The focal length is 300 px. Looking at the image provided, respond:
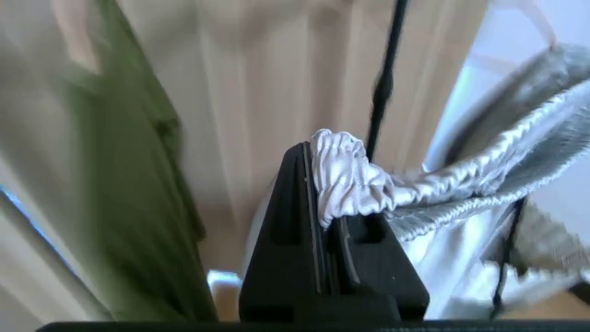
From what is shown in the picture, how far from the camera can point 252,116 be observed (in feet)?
2.298

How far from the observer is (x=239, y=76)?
626 millimetres

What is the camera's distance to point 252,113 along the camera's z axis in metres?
0.697

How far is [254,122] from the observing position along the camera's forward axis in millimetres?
713

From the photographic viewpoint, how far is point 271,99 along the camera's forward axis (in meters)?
0.700

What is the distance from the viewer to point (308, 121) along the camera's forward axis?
2.632 ft

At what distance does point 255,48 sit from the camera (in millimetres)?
611
